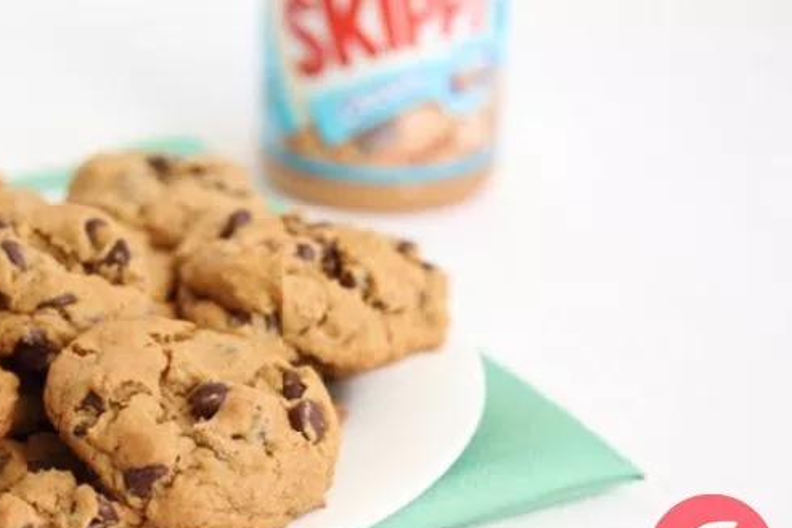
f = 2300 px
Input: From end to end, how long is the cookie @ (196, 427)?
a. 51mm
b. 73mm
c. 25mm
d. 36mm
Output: b.
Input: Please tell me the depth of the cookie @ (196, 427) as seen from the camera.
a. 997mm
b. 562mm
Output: b.
